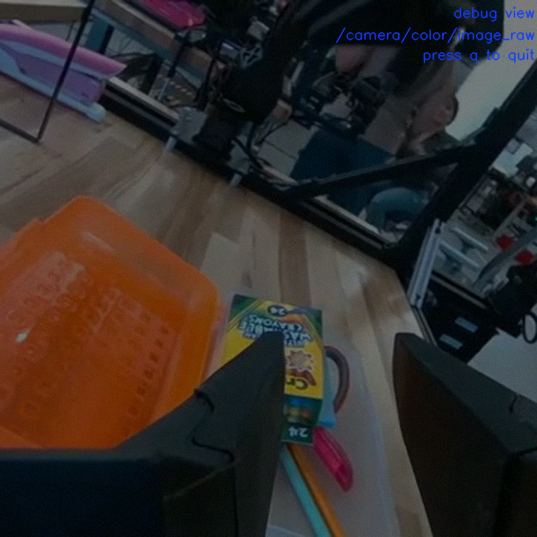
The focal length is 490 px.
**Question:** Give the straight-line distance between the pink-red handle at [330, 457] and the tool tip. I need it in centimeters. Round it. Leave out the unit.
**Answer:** 26

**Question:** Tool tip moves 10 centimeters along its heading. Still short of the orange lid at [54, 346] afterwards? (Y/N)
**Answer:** Y.

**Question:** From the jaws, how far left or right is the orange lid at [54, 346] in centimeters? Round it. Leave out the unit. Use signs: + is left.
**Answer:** 17

